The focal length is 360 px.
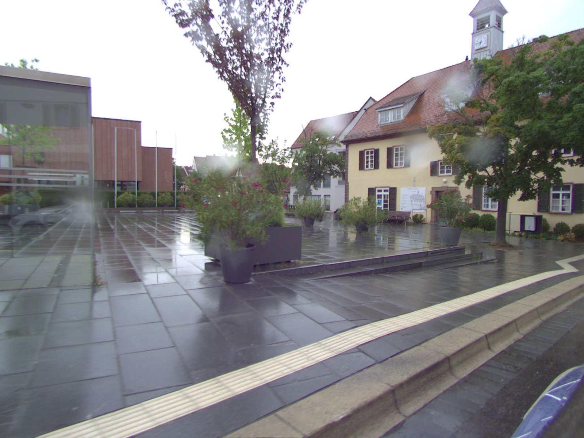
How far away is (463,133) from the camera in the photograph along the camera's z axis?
15.6m

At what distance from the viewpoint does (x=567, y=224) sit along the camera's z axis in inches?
775

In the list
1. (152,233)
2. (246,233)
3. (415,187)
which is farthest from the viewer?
(415,187)

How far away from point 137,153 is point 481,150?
1429 inches

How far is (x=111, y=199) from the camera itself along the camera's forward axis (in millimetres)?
37347

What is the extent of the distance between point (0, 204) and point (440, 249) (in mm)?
17130

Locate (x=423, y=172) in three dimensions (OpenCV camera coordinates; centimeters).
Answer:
(927, -319, 2642)

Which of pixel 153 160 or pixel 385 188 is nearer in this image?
pixel 385 188

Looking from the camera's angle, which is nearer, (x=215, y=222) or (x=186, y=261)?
(x=215, y=222)

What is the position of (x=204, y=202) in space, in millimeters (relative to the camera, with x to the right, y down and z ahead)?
(-1395, -253, 5669)

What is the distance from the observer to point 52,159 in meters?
36.3

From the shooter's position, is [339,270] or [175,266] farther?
[339,270]

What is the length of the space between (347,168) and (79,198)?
2508 centimetres

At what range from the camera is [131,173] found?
132 feet

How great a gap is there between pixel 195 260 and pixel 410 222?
21693 millimetres

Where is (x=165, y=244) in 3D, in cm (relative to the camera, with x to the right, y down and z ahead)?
(-343, 68, 961)

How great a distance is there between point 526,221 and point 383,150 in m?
11.3

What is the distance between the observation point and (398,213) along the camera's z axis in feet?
86.1

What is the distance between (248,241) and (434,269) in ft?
15.8

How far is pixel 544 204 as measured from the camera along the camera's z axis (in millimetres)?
21090

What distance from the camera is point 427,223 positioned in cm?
2614

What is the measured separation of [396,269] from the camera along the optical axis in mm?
8473

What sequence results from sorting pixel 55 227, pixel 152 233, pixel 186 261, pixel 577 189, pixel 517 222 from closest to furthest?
pixel 186 261 < pixel 152 233 < pixel 577 189 < pixel 517 222 < pixel 55 227
